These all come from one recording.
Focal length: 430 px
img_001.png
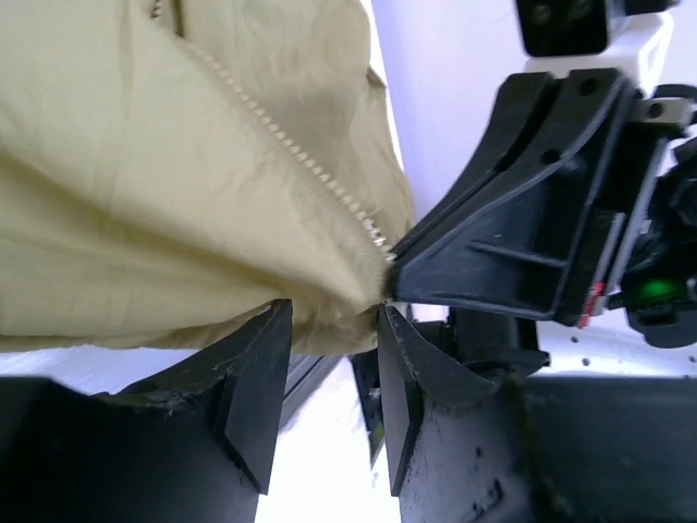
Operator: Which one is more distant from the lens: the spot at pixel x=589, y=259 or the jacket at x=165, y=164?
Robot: the spot at pixel x=589, y=259
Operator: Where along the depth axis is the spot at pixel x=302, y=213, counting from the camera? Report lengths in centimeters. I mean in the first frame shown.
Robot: 14 cm
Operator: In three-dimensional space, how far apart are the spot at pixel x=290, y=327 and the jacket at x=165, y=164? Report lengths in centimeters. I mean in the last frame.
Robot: 7 cm
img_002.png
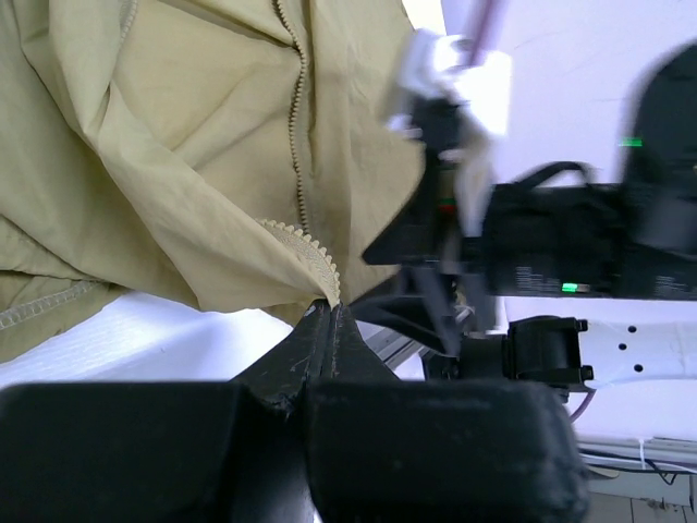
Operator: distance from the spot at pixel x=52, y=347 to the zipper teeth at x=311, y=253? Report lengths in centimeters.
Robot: 11 cm
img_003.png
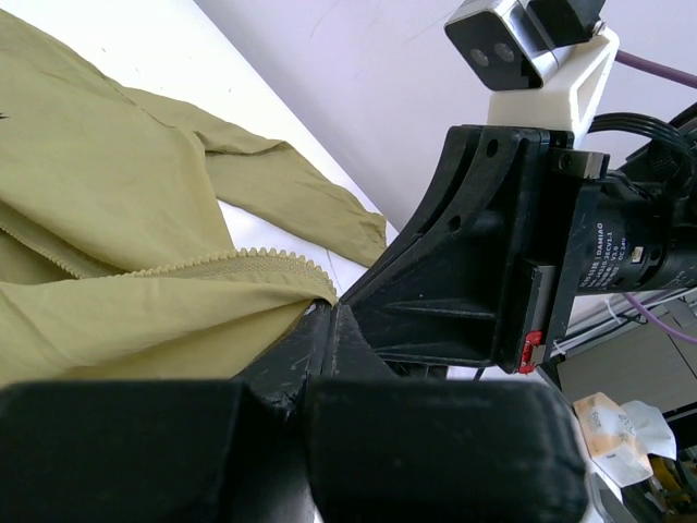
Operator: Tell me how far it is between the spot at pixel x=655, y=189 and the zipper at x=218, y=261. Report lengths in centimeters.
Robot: 21 cm
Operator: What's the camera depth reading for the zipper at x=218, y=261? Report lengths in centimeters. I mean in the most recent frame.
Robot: 15 cm
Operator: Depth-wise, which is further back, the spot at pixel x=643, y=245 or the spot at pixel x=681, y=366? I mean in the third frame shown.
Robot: the spot at pixel x=681, y=366
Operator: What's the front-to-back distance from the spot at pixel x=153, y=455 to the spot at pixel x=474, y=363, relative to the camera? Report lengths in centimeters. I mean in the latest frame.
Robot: 16 cm
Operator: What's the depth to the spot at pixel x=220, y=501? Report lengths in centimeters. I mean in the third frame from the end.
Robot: 8 cm
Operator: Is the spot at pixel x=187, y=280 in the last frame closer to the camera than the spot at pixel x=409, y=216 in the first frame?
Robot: yes
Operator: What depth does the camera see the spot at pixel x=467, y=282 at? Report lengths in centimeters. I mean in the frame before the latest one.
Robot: 21 cm
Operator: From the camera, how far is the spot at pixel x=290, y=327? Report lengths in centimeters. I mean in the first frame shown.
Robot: 15 cm
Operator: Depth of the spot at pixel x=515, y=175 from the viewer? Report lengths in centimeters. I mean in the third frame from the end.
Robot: 16 cm
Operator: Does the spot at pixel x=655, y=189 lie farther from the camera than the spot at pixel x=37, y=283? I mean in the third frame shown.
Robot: no
